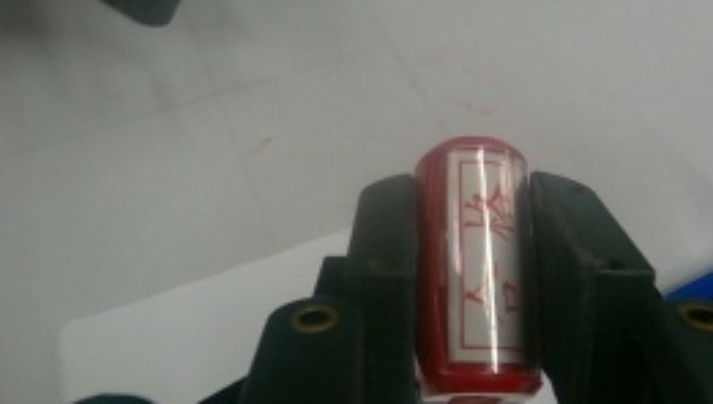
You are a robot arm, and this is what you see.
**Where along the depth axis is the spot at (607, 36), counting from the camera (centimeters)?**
It's about 30.6 centimeters away.

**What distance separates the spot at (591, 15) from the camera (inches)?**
Somewhere near 12.5 inches.

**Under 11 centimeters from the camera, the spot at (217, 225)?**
no

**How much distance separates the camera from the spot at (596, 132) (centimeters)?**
Around 27.1 centimeters.

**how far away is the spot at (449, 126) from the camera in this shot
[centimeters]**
Depth: 27.8 centimeters.

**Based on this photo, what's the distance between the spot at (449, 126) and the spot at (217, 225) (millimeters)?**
113 millimeters

